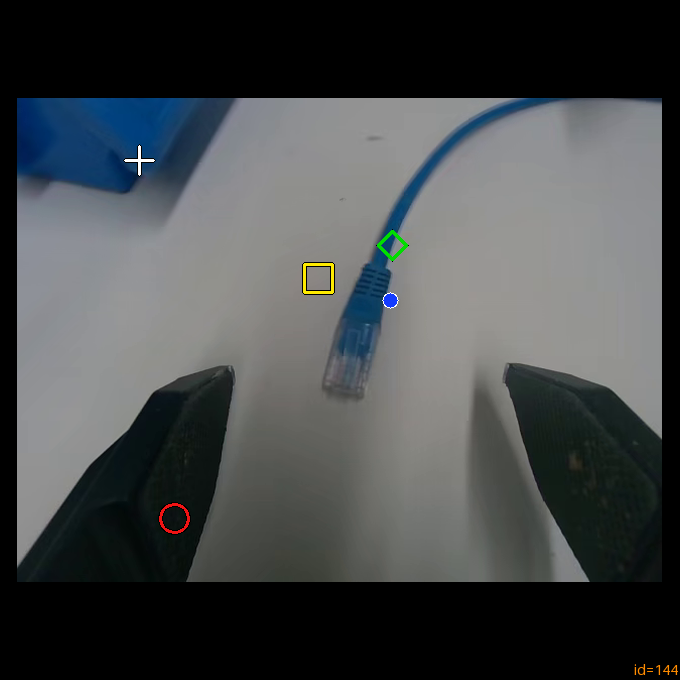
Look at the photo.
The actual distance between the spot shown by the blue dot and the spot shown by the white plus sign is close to 9.0cm.
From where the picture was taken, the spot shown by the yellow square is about 13.7cm away.
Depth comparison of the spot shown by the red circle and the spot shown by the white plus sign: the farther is the spot shown by the white plus sign.
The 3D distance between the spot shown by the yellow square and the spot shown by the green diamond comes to 3.0cm.
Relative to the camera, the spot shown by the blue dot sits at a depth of 13.3cm.
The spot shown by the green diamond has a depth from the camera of 14.3cm.
